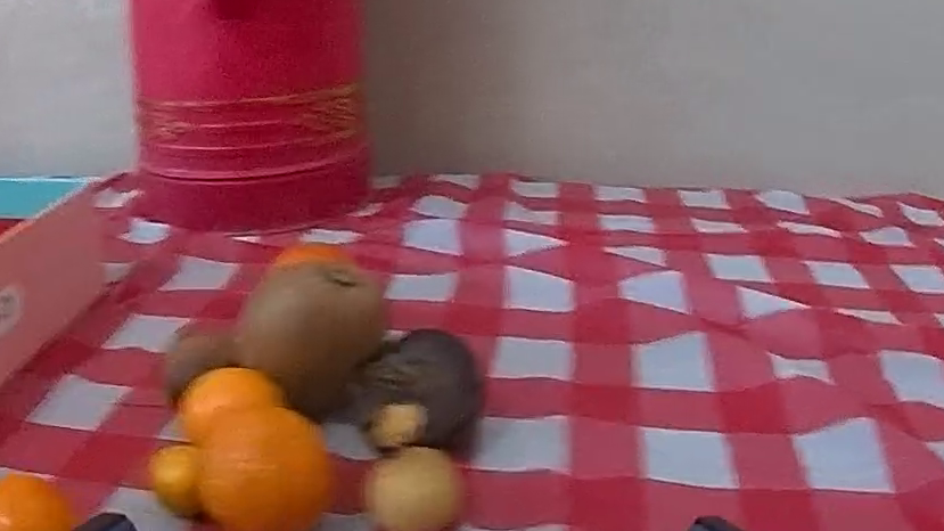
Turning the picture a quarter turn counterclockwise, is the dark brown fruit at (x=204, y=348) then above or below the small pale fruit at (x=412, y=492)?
below

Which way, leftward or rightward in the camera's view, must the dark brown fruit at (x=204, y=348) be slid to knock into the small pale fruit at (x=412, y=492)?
rightward

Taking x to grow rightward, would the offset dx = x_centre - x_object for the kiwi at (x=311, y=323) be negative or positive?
positive

